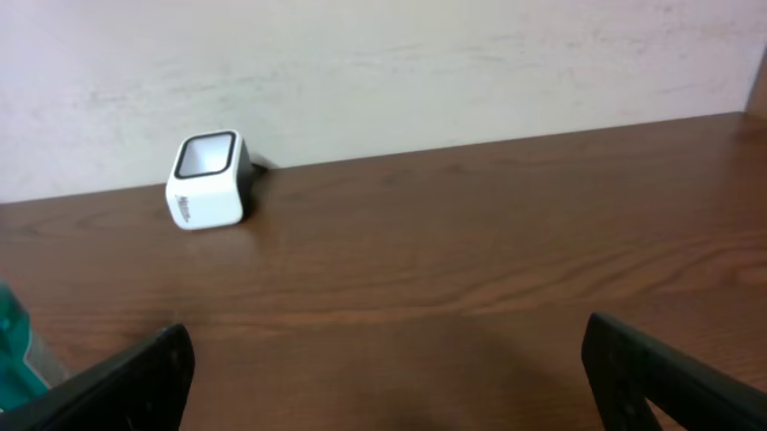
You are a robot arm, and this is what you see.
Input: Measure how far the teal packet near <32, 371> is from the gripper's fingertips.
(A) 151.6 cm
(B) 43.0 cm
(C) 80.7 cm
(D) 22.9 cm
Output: (D) 22.9 cm
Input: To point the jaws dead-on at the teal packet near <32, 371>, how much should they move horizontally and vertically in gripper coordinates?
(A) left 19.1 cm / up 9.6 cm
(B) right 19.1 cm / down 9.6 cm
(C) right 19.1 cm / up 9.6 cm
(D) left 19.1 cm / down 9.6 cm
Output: (D) left 19.1 cm / down 9.6 cm
